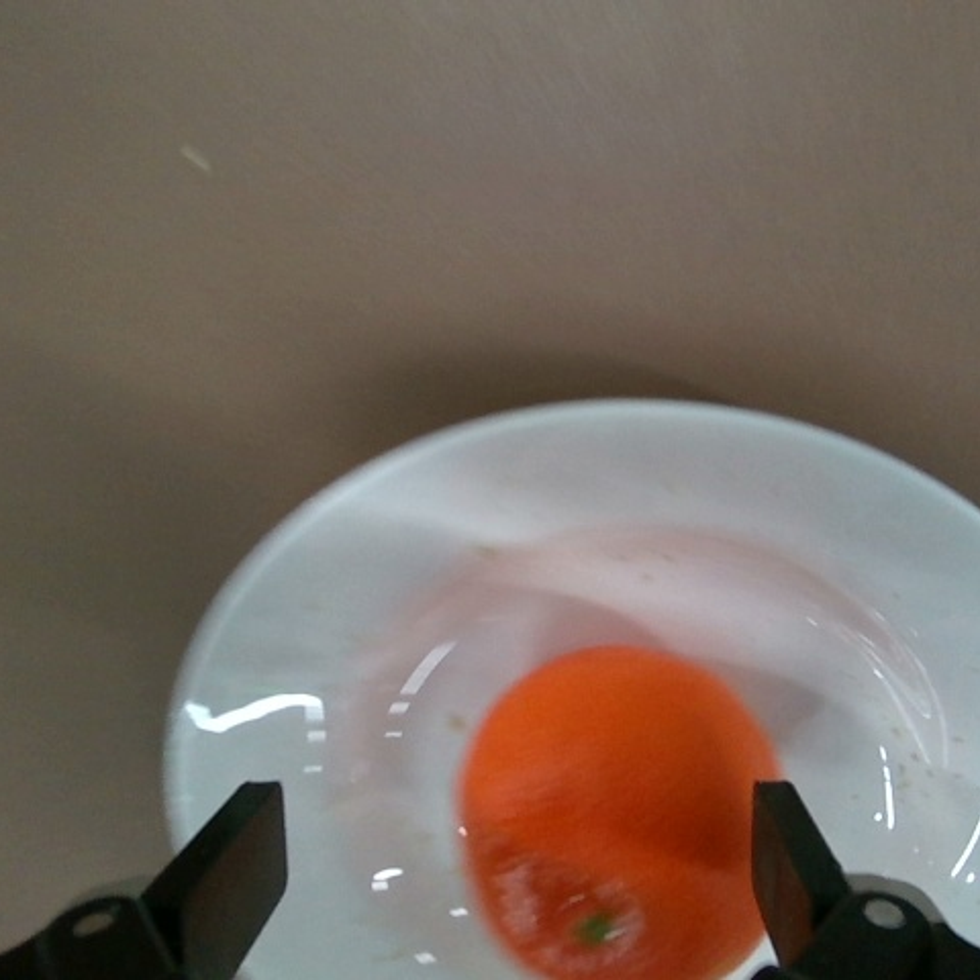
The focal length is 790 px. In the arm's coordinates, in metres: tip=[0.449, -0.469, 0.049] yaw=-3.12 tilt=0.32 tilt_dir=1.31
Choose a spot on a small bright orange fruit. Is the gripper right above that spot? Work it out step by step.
Small bright orange fruit: at (617, 838)
Spot straight below the gripper: (520, 797)
Offset right in the image ≈ 0.020 m
Offset up in the image ≈ -0.003 m
Image right, in the arm's axes = (cos(yaw), sin(yaw)) = (cos(-3.12), sin(-3.12)) = (-1.000, -0.022)
Image up, in the arm's axes = (-sin(yaw), cos(yaw)) = (0.022, -1.000)
Move = offset right × image right + offset up × image up = 0.020 × (-1.000, -0.022) + (-0.003) × (0.022, -1.000) = (-0.020, 0.003) m
Goal = tip + move = (0.449, -0.469) + (-0.020, 0.003) = (0.429, -0.466) m
Length of the move = √((-0.020)² + 0.003²) = 0.02022 m
Lined up (within 0.02 m)? 0.02022 ≥ 0.02, so no
